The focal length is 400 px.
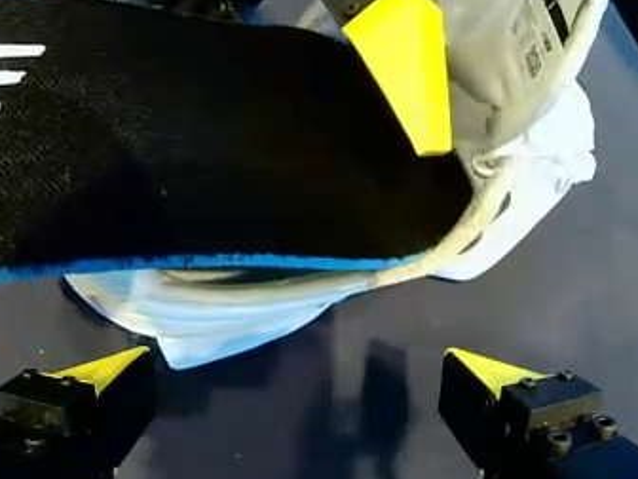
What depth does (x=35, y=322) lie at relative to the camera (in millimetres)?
171

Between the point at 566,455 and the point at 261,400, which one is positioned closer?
the point at 566,455

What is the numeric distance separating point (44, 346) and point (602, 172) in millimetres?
388

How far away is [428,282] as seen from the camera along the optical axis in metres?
0.209

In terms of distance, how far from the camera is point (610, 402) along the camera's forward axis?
0.660ft

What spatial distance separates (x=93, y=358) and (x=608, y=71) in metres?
0.475

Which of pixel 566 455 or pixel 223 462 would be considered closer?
pixel 566 455

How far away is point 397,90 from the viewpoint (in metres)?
0.084

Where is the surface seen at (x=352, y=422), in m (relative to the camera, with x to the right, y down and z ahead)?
(0.017, 0.090, 0.182)

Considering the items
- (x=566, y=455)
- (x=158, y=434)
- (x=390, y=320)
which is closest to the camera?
(x=566, y=455)

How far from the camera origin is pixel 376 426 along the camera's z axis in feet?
0.601

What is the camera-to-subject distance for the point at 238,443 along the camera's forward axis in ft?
0.564

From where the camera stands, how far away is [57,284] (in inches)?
7.03

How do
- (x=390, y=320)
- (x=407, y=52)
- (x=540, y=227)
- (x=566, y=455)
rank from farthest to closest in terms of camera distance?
(x=540, y=227), (x=390, y=320), (x=407, y=52), (x=566, y=455)

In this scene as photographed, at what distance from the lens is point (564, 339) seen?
21.0 cm

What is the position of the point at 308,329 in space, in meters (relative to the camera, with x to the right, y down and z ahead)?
(-0.005, 0.044, 0.193)

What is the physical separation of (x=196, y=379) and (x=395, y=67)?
0.161 metres

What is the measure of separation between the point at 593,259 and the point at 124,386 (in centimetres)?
27.6

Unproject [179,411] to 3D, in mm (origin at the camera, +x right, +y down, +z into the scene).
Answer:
(-65, 84, 172)

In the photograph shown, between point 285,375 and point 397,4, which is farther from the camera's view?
point 285,375

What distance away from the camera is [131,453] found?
16.2cm

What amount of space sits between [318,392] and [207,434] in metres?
0.057

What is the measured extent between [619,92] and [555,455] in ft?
1.261
